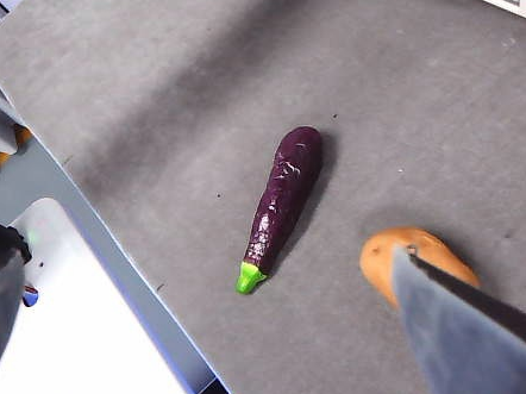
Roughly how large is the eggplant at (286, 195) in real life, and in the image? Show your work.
True size ≈ 15.4 cm
Opposite edges: (258, 281), (309, 126)
Apparent size = √((309 - 258)² + (281 - 126)²) = 163 px
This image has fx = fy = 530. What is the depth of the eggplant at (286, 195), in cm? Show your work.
Distance = focal length · true size / apparent size = 530 · 15.4 / 163 = 50.1 cm
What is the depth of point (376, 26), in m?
0.57
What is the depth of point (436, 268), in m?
0.12
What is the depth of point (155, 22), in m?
0.71
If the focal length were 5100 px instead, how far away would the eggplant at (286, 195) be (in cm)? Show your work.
Distance = focal length · true size / apparent size = 5100 · 15.4 / 163 = 481.8 cm
